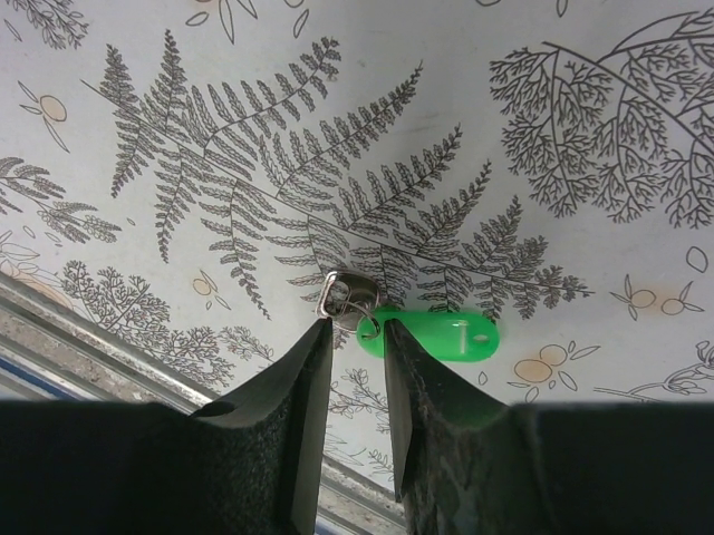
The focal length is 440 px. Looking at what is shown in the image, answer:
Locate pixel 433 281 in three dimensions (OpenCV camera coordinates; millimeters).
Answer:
(23, 3, 142)

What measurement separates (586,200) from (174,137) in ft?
0.394

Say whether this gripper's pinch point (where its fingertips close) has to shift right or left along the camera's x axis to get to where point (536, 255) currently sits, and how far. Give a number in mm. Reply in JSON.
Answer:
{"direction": "right", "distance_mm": 53}

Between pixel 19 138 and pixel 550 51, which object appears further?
pixel 19 138

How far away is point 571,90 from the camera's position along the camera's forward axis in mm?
103

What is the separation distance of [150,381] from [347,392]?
0.325ft

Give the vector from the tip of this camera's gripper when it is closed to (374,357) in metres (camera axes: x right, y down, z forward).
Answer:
(0.006, 0.014, 0.017)

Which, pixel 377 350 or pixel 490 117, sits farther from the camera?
pixel 377 350

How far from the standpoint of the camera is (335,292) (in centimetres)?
15.3

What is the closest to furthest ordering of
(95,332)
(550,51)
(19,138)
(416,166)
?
(550,51) → (416,166) → (19,138) → (95,332)

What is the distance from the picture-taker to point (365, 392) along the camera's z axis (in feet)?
0.588

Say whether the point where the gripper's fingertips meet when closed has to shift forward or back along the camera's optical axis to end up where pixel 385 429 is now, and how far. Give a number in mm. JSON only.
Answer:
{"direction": "forward", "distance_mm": 41}

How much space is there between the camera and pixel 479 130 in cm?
11.3

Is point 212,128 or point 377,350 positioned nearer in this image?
point 212,128

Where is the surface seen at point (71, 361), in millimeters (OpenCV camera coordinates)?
(-141, 44, 211)

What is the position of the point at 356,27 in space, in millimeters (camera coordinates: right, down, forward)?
(-1, -60, 105)

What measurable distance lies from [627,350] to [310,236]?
110 millimetres

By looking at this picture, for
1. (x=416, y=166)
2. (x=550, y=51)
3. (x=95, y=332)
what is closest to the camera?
(x=550, y=51)

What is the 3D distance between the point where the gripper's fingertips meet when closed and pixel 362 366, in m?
0.028

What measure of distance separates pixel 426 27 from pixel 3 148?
0.476 feet

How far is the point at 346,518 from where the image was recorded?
0.243 m

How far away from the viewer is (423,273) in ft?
0.462

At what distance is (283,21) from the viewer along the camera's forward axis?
108 millimetres

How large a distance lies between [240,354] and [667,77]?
16.6cm

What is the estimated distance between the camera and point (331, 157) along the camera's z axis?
12.5 cm

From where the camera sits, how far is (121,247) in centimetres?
16.2

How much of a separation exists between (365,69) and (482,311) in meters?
0.083
